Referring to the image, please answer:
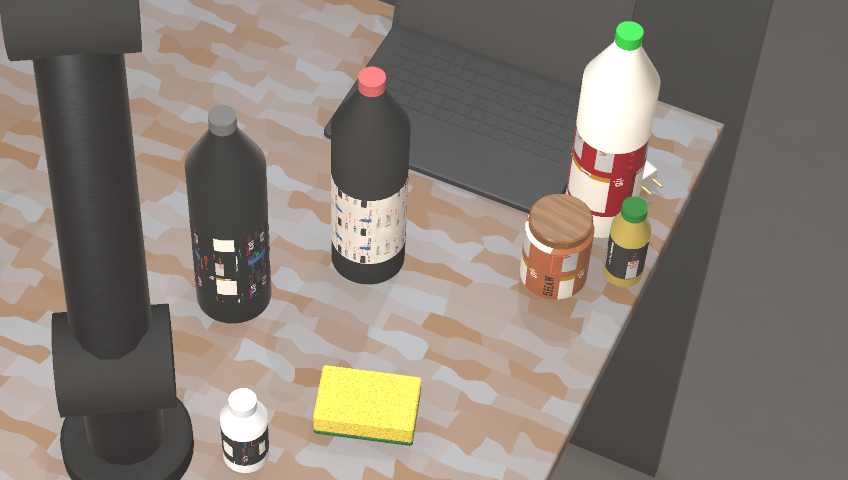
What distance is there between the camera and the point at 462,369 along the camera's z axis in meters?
2.232

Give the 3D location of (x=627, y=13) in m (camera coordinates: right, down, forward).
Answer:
(0.251, -0.279, 2.398)

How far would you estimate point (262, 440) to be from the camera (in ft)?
6.897

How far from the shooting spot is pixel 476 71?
98.72 inches

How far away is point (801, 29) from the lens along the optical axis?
3928mm

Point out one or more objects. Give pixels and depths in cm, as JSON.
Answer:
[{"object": "laptop", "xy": [494, 88], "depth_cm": 249.0}]

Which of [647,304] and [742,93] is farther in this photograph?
[647,304]

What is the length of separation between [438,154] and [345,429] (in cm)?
42.5

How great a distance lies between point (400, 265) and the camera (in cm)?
231.3

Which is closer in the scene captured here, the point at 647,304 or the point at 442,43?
the point at 442,43

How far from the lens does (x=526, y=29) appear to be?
97.24 inches

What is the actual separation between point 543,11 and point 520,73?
3.94 inches

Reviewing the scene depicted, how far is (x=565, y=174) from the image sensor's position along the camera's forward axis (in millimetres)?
2405

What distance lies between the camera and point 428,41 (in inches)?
99.97

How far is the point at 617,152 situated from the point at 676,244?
0.588 meters

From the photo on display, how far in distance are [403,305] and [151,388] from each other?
40.8 cm

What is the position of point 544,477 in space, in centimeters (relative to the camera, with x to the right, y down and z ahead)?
(13.3, 26.2, 214.6)

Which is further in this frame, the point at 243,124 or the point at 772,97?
the point at 772,97
